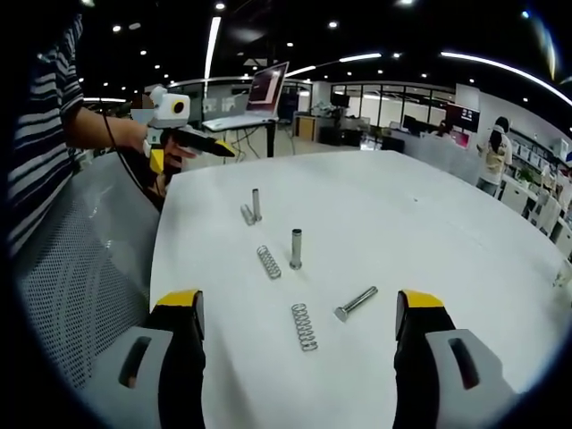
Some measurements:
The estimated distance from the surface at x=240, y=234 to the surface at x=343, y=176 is 0.39 m.
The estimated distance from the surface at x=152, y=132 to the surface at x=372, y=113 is 6.27 m.
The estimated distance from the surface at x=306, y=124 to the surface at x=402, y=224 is 5.35 m.
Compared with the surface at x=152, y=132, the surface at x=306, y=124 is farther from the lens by 4.80 m.
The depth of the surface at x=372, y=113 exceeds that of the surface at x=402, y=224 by 4.70 m.
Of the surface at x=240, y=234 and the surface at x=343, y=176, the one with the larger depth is the surface at x=343, y=176.
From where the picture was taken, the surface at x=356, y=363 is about 0.13 m away.
